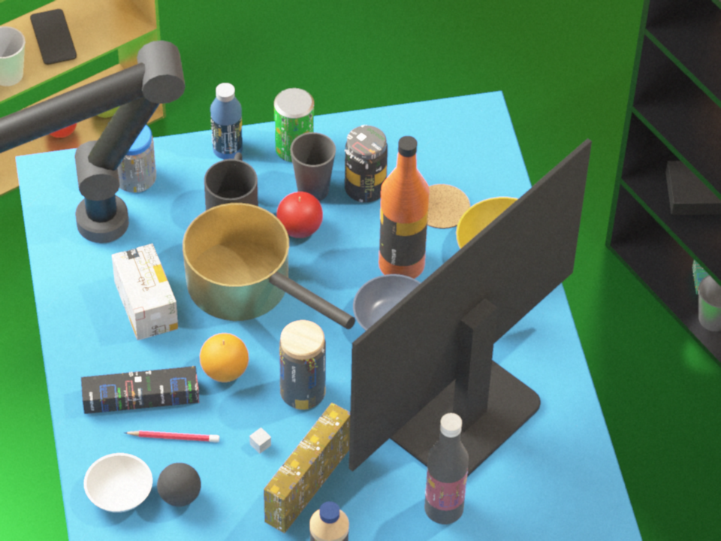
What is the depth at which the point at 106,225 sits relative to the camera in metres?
3.856

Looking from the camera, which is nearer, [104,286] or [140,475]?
[140,475]

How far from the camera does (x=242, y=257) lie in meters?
3.860

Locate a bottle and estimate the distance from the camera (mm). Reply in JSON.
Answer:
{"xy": [329, 524], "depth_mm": 3432}

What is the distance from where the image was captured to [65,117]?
11.792ft

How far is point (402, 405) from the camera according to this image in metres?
3.466

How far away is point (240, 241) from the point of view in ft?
12.731

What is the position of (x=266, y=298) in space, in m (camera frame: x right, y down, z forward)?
(-0.149, 0.045, 3.764)

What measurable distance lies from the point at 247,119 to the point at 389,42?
1.274 feet

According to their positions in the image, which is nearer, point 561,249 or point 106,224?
point 561,249

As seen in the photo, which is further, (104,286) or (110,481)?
(104,286)

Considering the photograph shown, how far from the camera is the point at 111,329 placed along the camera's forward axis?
3.771 meters

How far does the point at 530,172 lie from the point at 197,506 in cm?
169.3

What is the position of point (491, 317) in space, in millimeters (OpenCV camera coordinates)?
(193, 69, 3464)

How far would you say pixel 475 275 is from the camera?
3398 millimetres

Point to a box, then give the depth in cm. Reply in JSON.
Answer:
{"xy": [145, 291], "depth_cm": 372.6}

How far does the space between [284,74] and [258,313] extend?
59.36 inches

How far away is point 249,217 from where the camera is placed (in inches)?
150.87

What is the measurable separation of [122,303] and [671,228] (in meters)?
1.320
